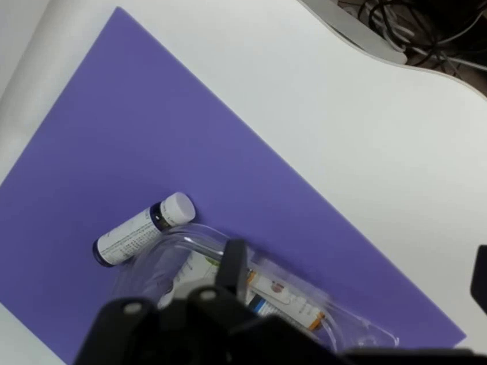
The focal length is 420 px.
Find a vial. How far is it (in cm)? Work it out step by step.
Location: (169, 213)
Edges: (96, 258), (190, 201)
Size in pixels = sqrt((190 - 96)^2 + (258 - 201)^2) = 110 px
Actual size ≈ 8.1 cm
Distance from the camera = focal length * actual size / size in pixels = 420 * 8.1 / 110 = 30.9 cm
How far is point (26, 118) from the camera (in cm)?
31.6
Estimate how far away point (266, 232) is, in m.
0.30
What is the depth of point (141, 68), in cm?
29.0
